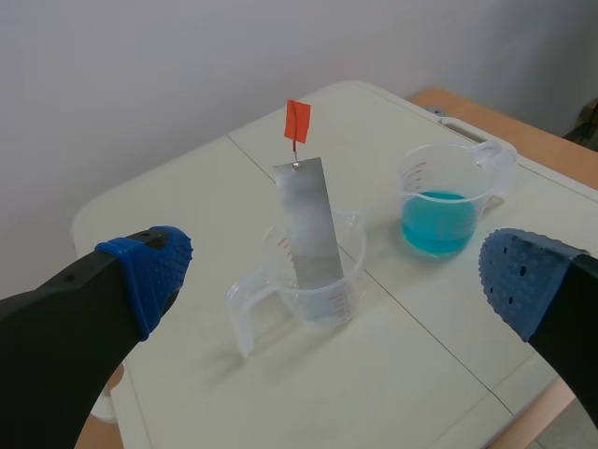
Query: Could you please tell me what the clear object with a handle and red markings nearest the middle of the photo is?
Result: A plastic measuring cup
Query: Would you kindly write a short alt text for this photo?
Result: A robot gripper's two blue-padded fingers reach over a pale folding table with two clear plastic jugs.
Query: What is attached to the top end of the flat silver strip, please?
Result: A small red-orange flag
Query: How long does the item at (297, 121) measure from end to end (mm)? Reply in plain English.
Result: From one end to the other, the item at (297, 121) is roughly 35 mm.
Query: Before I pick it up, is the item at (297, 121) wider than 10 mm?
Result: yep
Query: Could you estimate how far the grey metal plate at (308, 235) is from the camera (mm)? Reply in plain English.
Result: From the lens, the grey metal plate at (308, 235) is about 347 mm away.
